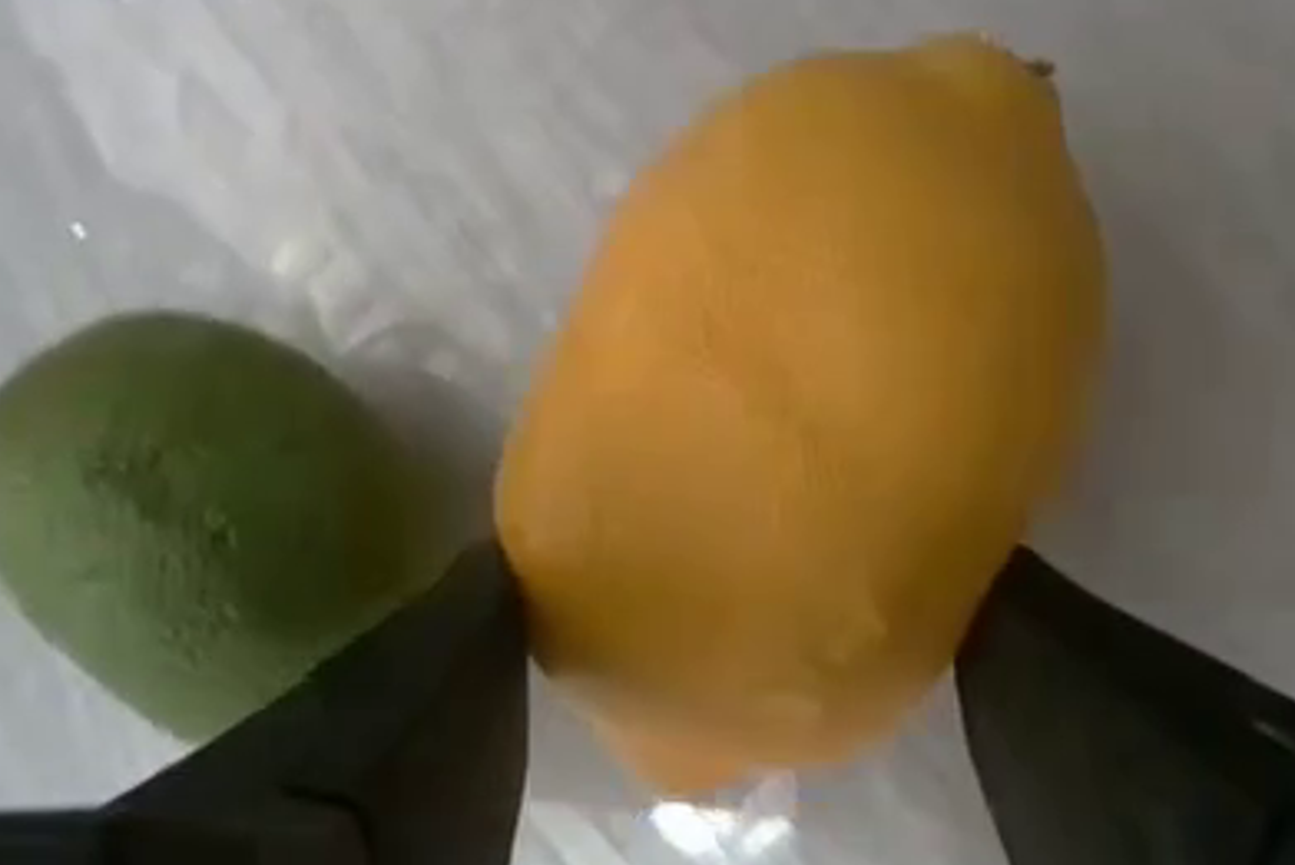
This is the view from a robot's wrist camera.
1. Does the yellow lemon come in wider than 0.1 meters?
No.
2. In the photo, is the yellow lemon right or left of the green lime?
Right.
